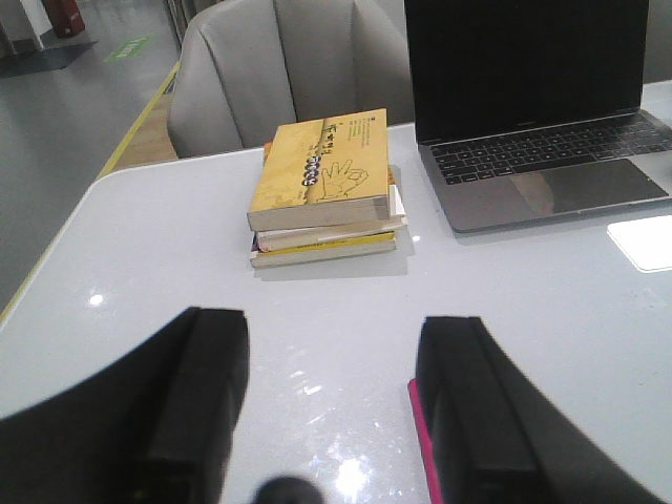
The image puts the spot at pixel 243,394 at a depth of 4.4 in.
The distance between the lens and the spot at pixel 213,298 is 20.3 in.
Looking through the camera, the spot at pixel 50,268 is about 23.7 in away.
